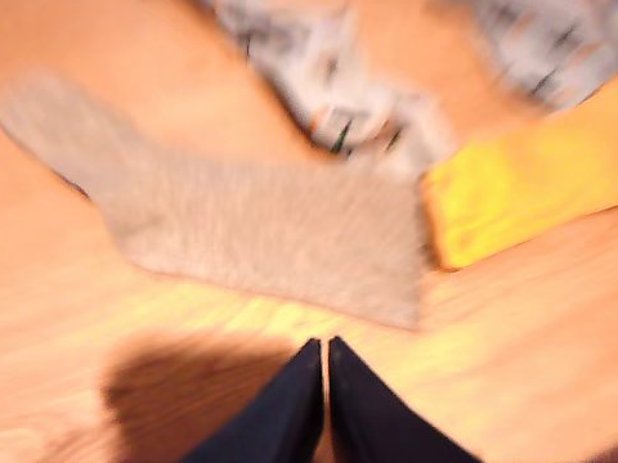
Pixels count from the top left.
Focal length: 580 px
Of the two, the plain grey sock at pixel <259, 224> and the spot at <534, 19>, which is closest to the camera? Return JSON.
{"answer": "plain grey sock at pixel <259, 224>"}

Find the distance between the spot at <534, 19> and the plain grey sock at pixel <259, 224>. I need it in mm. Return JSON.
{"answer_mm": 213}

Give me the depth of the yellow sock at pixel <541, 178>. I need it in mm. Return JSON.
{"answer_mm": 283}

